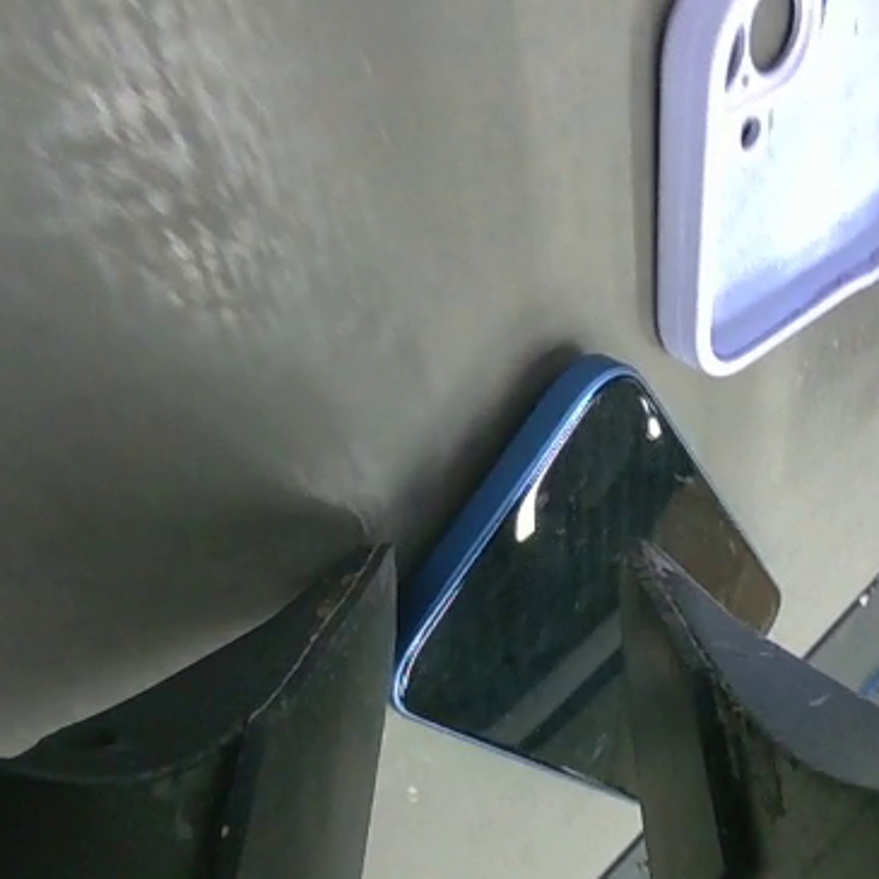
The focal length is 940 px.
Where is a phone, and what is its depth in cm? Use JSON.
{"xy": [511, 610], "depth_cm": 16.8}
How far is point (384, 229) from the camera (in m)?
0.128
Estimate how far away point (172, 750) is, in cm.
7.0
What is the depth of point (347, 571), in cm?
12.9
